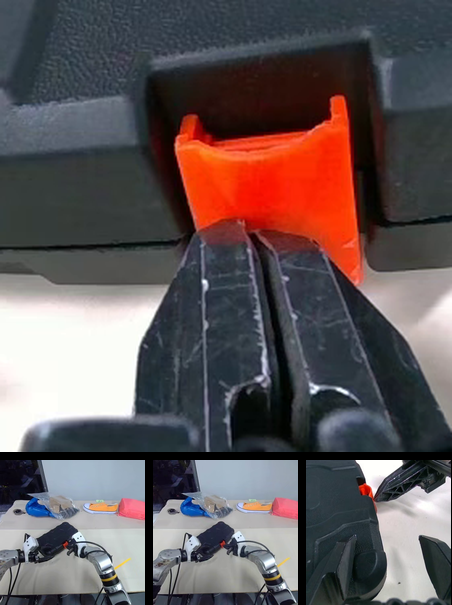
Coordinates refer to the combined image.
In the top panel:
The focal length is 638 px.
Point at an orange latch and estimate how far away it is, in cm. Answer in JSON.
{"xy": [269, 175], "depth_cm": 9.4}
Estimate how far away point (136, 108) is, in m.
0.10
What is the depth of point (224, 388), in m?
0.06
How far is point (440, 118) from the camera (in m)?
0.09
